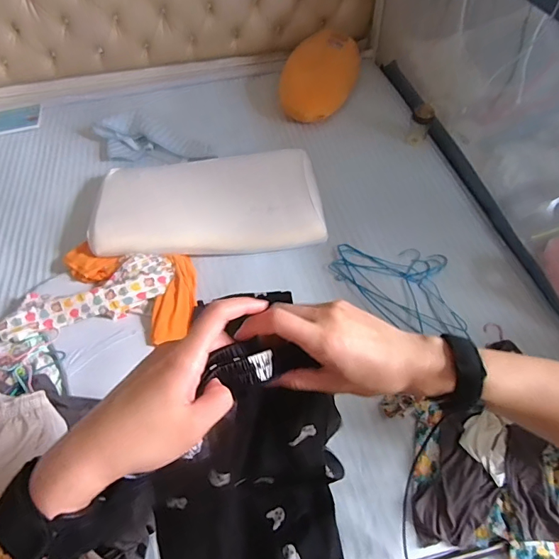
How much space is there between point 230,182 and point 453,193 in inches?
27.85

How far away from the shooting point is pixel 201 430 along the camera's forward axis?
0.872 ft

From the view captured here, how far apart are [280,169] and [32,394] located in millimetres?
859

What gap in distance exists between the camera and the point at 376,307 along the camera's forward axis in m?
1.083

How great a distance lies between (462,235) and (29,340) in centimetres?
119.2

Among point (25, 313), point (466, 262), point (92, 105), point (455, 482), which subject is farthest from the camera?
point (92, 105)

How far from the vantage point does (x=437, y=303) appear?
108.3 centimetres

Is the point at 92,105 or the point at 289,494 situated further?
the point at 92,105

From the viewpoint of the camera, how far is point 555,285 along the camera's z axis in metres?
1.042

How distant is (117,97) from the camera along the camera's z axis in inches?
63.86

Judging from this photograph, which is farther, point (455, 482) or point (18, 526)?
point (455, 482)

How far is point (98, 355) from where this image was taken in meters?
0.983

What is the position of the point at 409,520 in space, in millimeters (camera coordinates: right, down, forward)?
(245, 453, 779)

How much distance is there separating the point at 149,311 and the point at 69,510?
85.9 cm

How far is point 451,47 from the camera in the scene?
141.8 cm

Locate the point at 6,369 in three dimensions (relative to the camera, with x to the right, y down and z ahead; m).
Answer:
(-0.596, 0.196, 0.905)

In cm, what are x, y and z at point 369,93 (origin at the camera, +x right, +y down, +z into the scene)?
(35.0, -71.9, 160.5)

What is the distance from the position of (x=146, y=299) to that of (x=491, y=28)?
126.1cm

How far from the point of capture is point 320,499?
81.6 cm

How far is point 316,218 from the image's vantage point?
1.208m

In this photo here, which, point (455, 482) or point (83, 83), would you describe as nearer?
point (455, 482)

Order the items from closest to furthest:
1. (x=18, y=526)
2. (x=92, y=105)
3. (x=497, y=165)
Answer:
1. (x=18, y=526)
2. (x=497, y=165)
3. (x=92, y=105)

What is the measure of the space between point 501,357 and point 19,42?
6.324 ft
